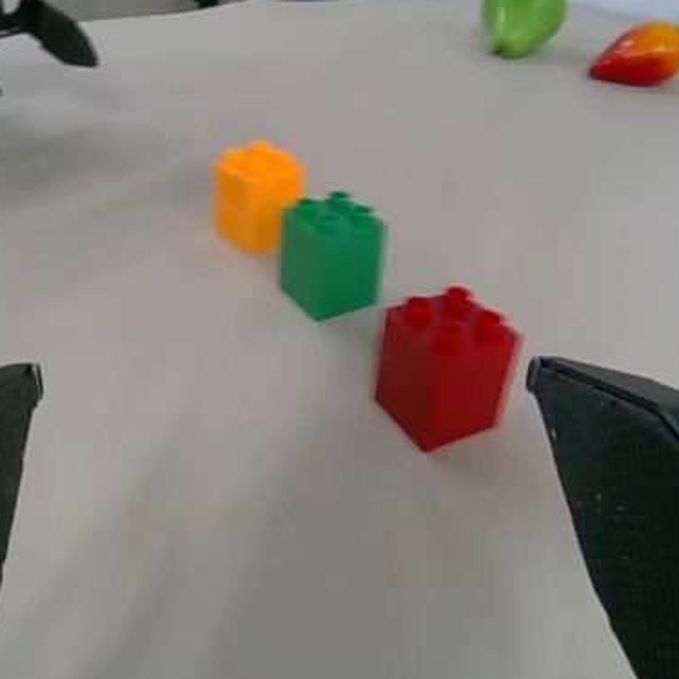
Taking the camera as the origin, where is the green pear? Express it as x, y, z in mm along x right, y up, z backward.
(244, 283, -641)
